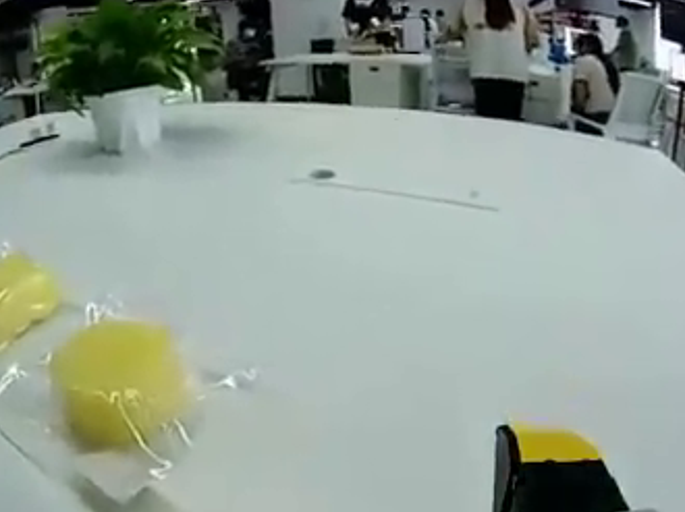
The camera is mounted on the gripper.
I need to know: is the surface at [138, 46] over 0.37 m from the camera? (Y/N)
Y
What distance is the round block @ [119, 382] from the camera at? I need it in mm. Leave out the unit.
201
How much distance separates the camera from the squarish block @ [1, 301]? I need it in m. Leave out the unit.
0.264
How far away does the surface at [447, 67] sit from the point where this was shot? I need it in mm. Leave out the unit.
2961
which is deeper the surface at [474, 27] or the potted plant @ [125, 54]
surface at [474, 27]
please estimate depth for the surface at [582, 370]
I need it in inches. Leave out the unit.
10.7
